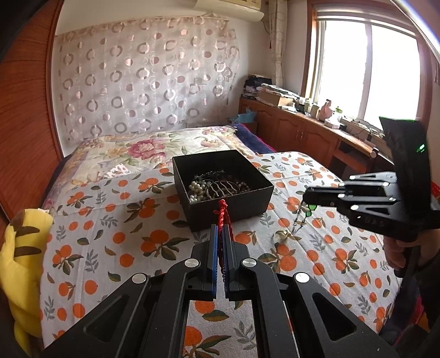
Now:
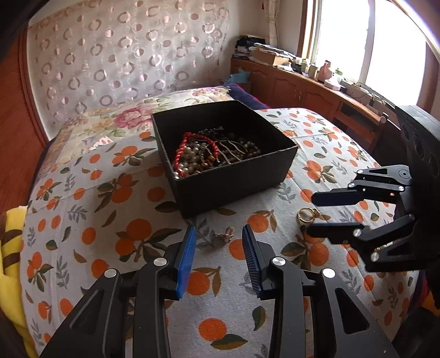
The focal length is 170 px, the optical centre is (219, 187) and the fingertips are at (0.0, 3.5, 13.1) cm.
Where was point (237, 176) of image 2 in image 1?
[228, 206]
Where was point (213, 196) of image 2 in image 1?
[213, 218]
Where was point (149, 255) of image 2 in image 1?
[165, 253]
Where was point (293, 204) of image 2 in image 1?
[271, 228]
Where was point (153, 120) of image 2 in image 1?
[174, 162]
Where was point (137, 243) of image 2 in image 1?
[157, 245]
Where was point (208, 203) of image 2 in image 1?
[208, 223]
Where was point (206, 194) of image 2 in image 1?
[208, 215]
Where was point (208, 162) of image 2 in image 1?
[211, 196]
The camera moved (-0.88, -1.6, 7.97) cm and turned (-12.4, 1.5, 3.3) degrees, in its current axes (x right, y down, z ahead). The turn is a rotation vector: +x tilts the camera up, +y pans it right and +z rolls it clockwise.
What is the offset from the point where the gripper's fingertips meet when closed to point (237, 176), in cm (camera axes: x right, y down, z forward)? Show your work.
Same point in image 1: (228, 206)
Lens distortion: too large to triangulate
Depth by eye ≈ 14.5 cm
Right of the camera = (x - centre x) · depth / focal length = (237 - 219) · 14.5 / 170 = 1.5 cm
Down from the camera = (y - centre y) · depth / focal length = (176 - 187) · 14.5 / 170 = -0.9 cm
Offset = (right, down, depth) - fingertips = (1.5, -0.9, 14.5) - (0.0, 3.5, 13.1) = (1.5, -4.4, 1.4) cm
If I closed now, would that point be between the fingertips? no
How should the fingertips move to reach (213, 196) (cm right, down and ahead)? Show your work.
Same point in image 1: (213, 218)
Lens distortion: small
Corrected for the turn = (213, 218) rotated by (12.4, -1.5, -3.3) degrees = (209, 181)
Disparity in y = 181 - 196 = -15 px
Pixels from centre = 181 - 187 = -6 px
Depth = (focal length · move down - pixels from centre · move ahead) / disparity = (170 · (-1.6) - (-6) · 7.97) / (-15) = (-272 - (-47.82)) / (-15) = -224.18 / (-15) = 14.9 cm
Right of the camera = (x - centre x) · depth / focal length = (213 - 219) · 14.9 / 170 = -0.5 cm
Down from the camera = (y - centre y) · depth / focal length = (196 - 187) · 14.9 / 170 = 0.8 cm
Offset = (right, down, depth) - fingertips = (-0.5, 0.8, 14.9) - (0.0, 3.5, 13.1) = (-0.5, -2.7, 1.8) cm
If I closed now, would that point be between the fingertips? no
